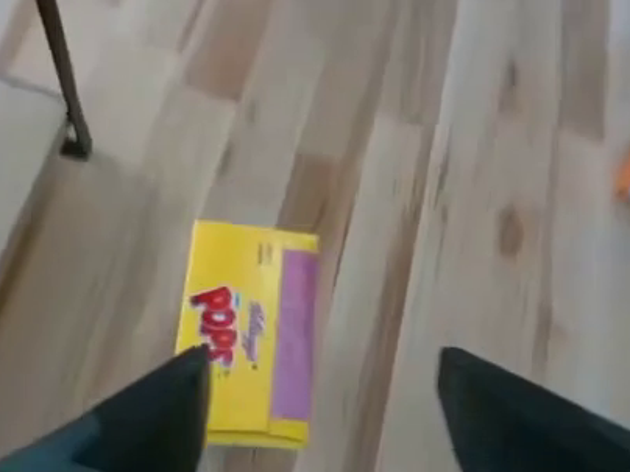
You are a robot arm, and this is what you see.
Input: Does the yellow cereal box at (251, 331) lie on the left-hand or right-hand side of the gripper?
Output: To bring the tool in line with the yellow cereal box at (251, 331), nudge it left.
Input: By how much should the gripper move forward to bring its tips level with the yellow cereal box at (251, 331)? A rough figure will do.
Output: Depth-wise, along the approach, the yellow cereal box at (251, 331) lies in front of the fingers by 5 centimetres.
